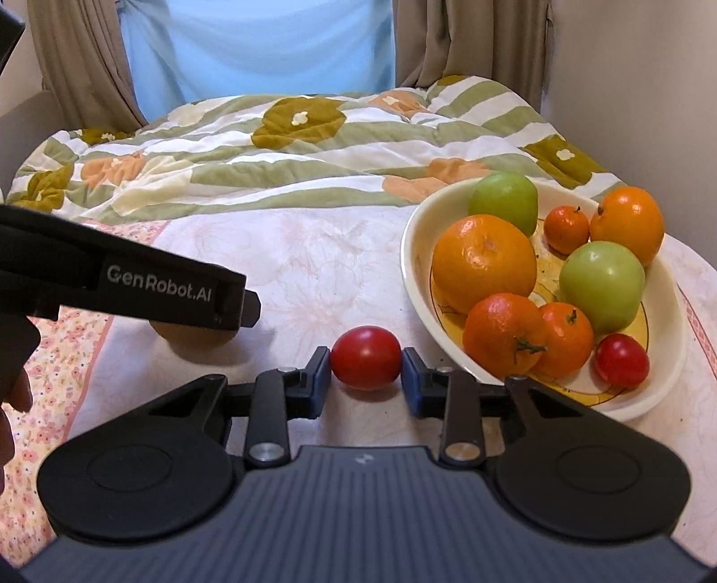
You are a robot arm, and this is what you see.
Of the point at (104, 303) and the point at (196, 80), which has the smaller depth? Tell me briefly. The point at (104, 303), I think.
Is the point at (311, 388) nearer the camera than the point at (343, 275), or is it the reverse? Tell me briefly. Should be the point at (311, 388).
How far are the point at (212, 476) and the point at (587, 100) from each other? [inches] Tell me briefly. That's roughly 51.8 inches.
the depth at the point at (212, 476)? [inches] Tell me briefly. The depth is 1.8 inches.
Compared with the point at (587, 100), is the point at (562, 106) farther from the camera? yep
